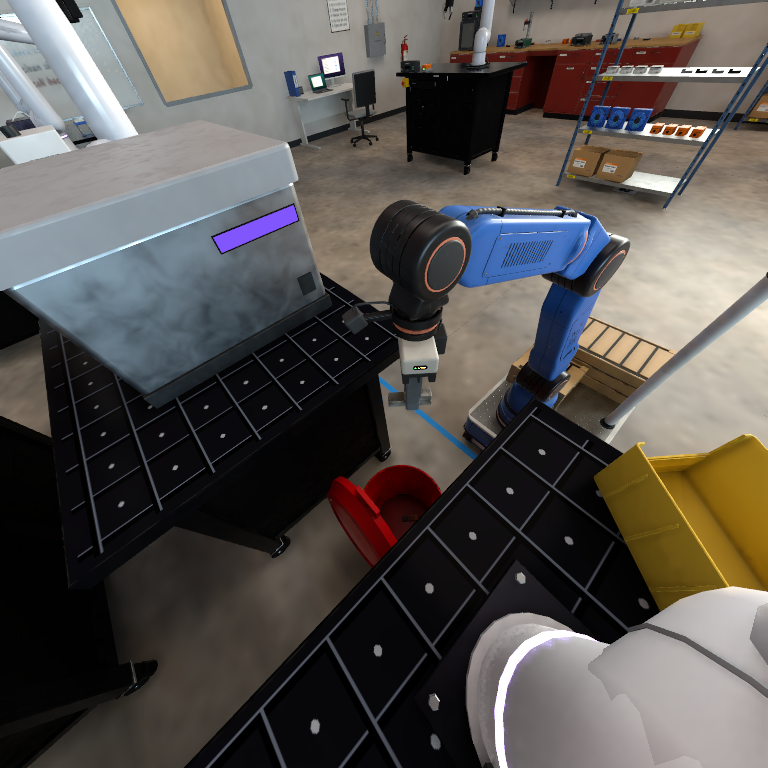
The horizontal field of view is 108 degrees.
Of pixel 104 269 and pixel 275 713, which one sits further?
pixel 104 269

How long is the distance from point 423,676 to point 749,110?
7.673 m

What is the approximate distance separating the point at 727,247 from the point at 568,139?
3.554 m

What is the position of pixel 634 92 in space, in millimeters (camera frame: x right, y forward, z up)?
(4033, 4490, 4693)

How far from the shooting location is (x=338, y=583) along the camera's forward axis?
4.059 ft

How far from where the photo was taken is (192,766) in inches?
12.55

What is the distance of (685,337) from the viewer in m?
1.897

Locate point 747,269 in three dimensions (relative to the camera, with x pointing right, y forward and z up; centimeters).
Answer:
(294.8, 226.2, 92.9)

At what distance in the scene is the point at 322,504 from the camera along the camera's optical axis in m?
1.447

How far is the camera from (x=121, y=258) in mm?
467

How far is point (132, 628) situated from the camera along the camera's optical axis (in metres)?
1.205

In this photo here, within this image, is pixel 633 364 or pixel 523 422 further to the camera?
pixel 633 364

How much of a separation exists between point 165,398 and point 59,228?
35.2 centimetres

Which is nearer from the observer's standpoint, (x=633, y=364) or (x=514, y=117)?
(x=633, y=364)

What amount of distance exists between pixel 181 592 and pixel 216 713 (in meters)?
0.470

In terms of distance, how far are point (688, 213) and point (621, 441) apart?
308.2 cm

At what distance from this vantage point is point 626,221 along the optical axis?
2.878 m

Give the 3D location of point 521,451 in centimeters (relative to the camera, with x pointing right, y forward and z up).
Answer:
(24.9, 50.5, -12.2)

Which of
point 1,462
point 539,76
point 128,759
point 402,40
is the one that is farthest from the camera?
point 402,40

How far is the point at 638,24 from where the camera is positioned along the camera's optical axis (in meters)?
4.542

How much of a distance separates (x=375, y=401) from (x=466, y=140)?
450.4 cm

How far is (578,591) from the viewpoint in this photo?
38.1 centimetres

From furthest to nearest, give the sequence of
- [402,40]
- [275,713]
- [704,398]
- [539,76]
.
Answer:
[402,40], [539,76], [704,398], [275,713]
